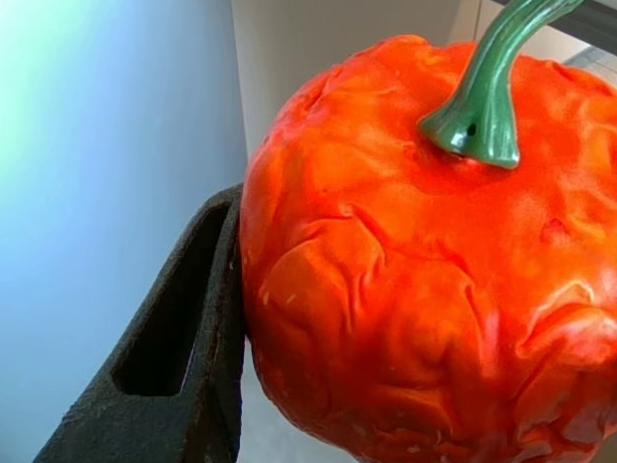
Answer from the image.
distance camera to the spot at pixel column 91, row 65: 72 cm
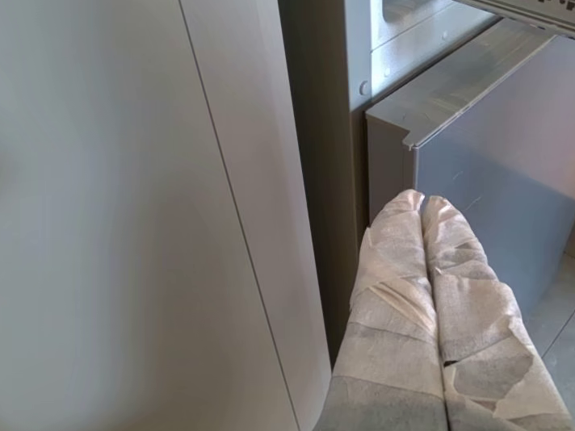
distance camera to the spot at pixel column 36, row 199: 28 cm
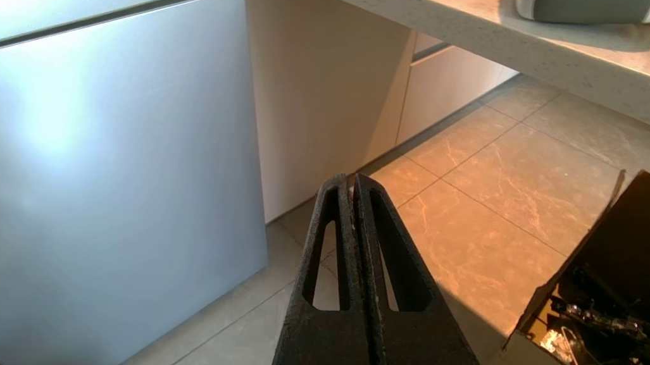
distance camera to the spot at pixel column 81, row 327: 80 cm
